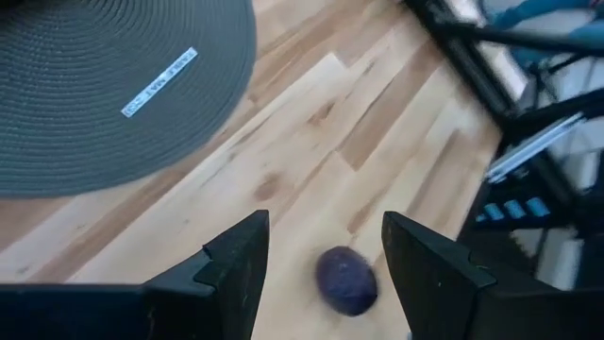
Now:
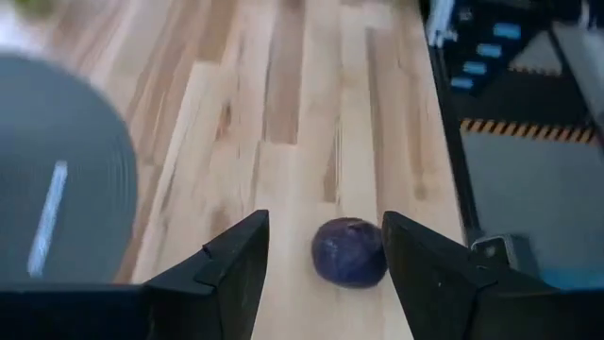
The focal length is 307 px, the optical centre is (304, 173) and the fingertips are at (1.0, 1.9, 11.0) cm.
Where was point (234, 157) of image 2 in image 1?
[310, 146]
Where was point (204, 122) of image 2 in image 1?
[307, 102]
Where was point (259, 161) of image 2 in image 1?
[324, 163]
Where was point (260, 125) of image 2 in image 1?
[343, 137]
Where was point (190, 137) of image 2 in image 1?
[291, 105]
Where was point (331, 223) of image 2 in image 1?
[341, 248]
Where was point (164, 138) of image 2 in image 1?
[274, 90]
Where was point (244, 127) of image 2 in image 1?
[332, 130]
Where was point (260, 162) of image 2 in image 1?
[324, 165]
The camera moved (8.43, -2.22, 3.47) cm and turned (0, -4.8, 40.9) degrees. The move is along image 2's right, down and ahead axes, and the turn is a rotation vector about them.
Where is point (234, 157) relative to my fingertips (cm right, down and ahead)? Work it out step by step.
Match in image 1: (310, 146)
Lens distortion: small
Corrected for the turn = (310, 146) rotated by (0, 4.8, -40.9) degrees = (314, 140)
Parallax in x = 314 - 234 = 80 px
Pixels from centre = 314 - 304 = 10 px
Depth = (focal length · move right - pixels from centre · move ahead) / parallax = (307 · 8.43 - 10 · 3.47) / 80 = (2588.01 - 34.7) / 80 = 2553.31 / 80 = 31.9 cm
Right of the camera = (x - centre x) · depth / focal length = (234 - 304) · 31.9 / 307 = -7.3 cm
Down from the camera = (y - centre y) · depth / focal length = (157 - 173) · 31.9 / 307 = -1.7 cm
Offset = (right, down, depth) - fingertips = (-7.3, -1.7, 31.9) - (1.0, 1.9, 11.0) = (-8.3, -3.6, 20.9) cm
Is that point where the fingertips would close? no
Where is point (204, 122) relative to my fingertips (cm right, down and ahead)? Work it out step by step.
Match in image 1: (307, 102)
Lens distortion: small
Corrected for the turn = (307, 102) rotated by (0, 4.8, -40.9) degrees = (283, 109)
Parallax in x = 283 - 204 = 79 px
Pixels from centre = 283 - 304 = -21 px
Depth = (focal length · move right - pixels from centre · move ahead) / parallax = (307 · 8.43 - (-21) · 3.47) / 79 = (2588.01 - (-72.87)) / 79 = 2660.88 / 79 = 33.7 cm
Right of the camera = (x - centre x) · depth / focal length = (204 - 304) · 33.7 / 307 = -11.0 cm
Down from the camera = (y - centre y) · depth / focal length = (122 - 173) · 33.7 / 307 = -5.6 cm
Offset = (right, down, depth) - fingertips = (-11.0, -5.6, 33.7) - (1.0, 1.9, 11.0) = (-12.0, -7.5, 22.7) cm
Is that point where the fingertips would close? no
